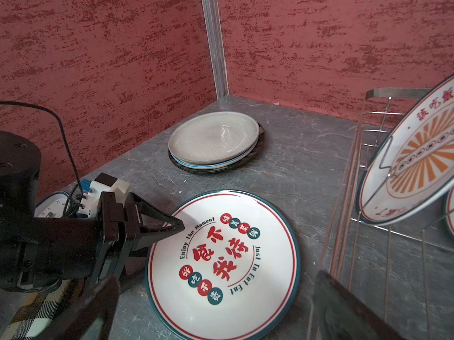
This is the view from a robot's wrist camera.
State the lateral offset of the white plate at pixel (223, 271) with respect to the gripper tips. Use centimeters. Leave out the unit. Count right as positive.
+1.6
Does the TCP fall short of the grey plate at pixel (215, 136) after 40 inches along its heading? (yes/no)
no
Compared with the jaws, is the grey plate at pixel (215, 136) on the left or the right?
right
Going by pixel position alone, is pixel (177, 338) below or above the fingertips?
below
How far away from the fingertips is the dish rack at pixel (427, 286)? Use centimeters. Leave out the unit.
26.8
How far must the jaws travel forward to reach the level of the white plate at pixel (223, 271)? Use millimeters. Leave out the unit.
116
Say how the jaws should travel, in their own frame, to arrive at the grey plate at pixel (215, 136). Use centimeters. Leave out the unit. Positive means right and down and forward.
[+1.1, +5.7, +40.1]
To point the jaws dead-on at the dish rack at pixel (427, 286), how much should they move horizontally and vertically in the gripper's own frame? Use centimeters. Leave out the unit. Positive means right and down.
[+23.2, +11.1]
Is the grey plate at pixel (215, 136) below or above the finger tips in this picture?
above
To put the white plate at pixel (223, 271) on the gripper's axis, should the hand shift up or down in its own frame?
down
